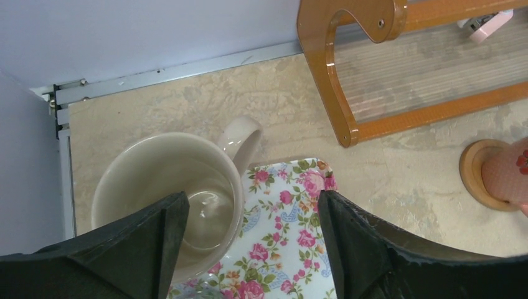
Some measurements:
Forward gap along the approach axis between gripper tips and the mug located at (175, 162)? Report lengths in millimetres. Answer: 48
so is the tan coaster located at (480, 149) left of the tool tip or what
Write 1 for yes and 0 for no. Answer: 0
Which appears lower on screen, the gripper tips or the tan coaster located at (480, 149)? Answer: the gripper tips
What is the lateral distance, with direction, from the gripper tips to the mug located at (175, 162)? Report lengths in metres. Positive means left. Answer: +0.06
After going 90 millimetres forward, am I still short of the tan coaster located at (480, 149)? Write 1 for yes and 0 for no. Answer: 1
